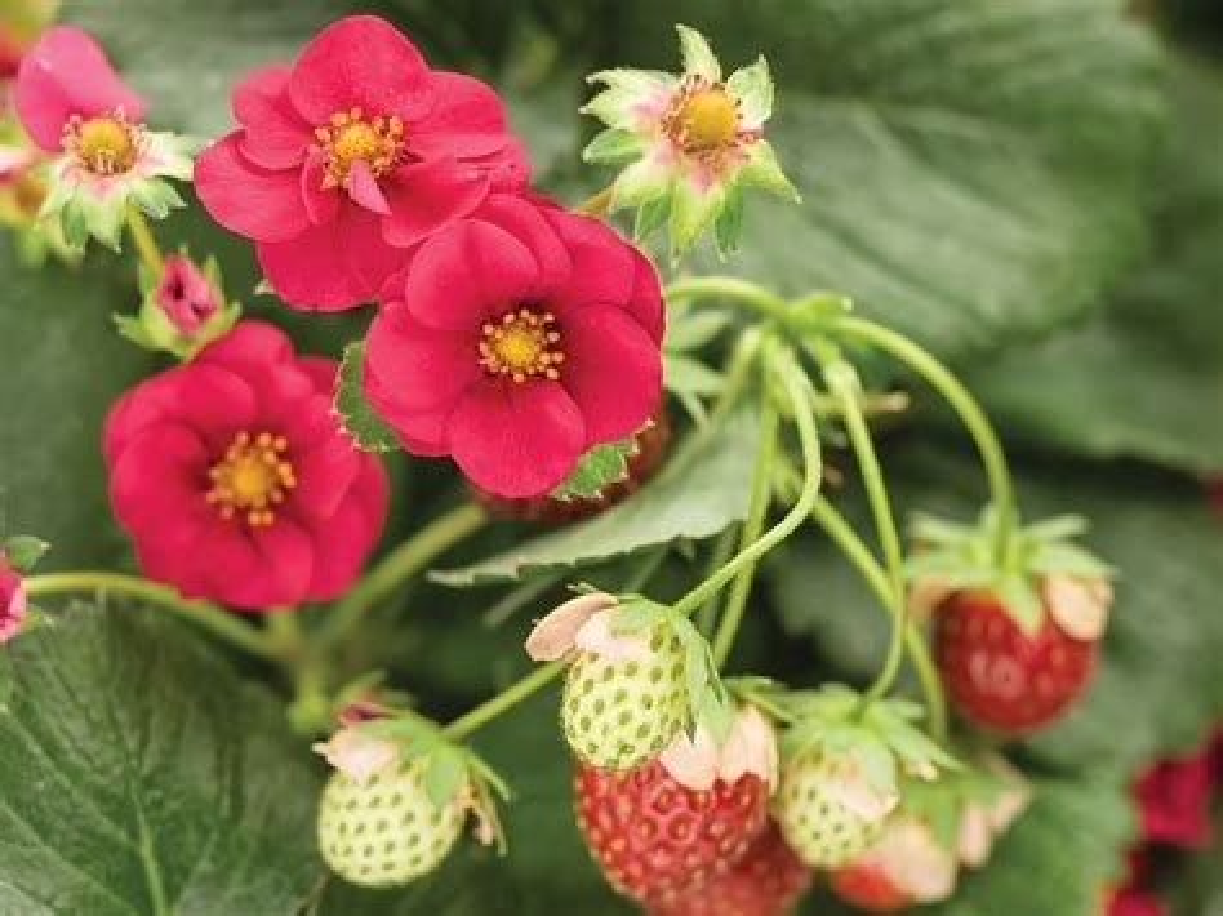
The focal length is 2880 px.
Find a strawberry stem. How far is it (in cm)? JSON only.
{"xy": [878, 504], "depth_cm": 38.2}
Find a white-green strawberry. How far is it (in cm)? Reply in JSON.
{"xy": [385, 826], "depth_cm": 37.7}
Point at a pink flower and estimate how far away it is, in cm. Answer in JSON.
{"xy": [352, 161], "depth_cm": 35.4}
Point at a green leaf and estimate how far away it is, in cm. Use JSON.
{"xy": [651, 512], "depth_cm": 39.1}
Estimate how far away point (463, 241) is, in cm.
34.5
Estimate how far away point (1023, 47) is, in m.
0.471
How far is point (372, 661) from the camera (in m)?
0.472
